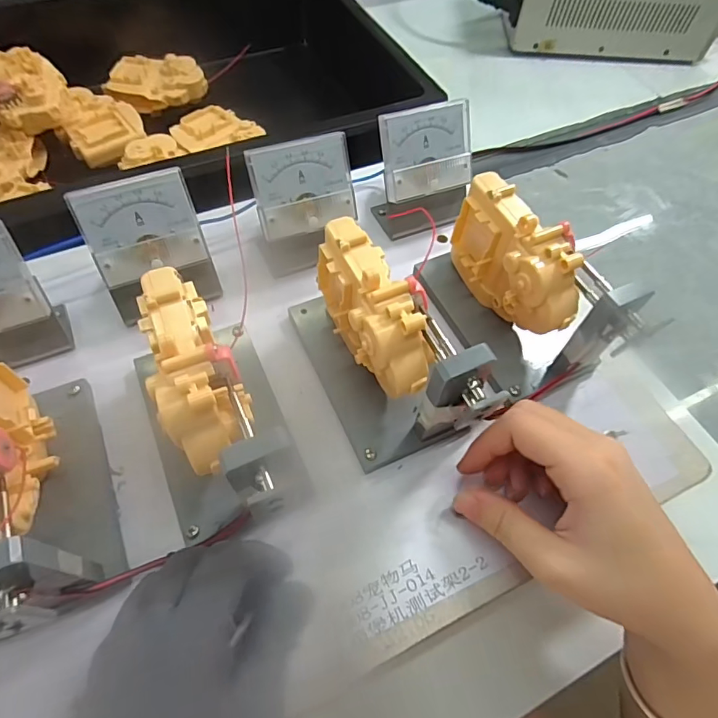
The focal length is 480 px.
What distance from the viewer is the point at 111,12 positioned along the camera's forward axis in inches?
22.62

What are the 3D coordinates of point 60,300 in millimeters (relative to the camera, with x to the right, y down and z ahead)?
(-200, -39, 321)

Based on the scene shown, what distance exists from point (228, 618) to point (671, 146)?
0.64 metres

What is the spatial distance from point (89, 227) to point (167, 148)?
211 millimetres

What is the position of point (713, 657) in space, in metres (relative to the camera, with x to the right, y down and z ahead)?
(0.156, 0.131, 0.211)

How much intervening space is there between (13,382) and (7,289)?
0.06 meters

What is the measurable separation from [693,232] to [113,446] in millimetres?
531

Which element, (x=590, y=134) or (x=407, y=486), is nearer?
(x=407, y=486)

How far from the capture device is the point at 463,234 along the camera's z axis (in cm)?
31.5

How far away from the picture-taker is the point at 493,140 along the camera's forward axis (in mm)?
556

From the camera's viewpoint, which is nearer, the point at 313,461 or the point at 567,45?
the point at 313,461

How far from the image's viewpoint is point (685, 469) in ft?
0.92

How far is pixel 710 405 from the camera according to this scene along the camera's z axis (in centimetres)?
37.6

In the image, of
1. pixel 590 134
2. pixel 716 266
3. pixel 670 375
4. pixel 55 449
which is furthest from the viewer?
pixel 590 134

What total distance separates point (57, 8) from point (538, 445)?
2.211 ft

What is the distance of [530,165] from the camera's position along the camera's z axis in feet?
1.72

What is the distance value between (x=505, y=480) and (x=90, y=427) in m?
0.23

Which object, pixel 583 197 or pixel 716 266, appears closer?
pixel 716 266

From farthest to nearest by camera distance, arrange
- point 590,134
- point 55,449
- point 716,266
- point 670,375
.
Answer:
point 590,134, point 716,266, point 670,375, point 55,449

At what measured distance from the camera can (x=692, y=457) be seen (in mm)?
283

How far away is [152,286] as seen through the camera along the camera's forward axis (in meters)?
0.23

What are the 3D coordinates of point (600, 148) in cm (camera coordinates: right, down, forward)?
(27.1, -23.6, 54.0)

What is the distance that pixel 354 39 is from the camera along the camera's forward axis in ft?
1.89
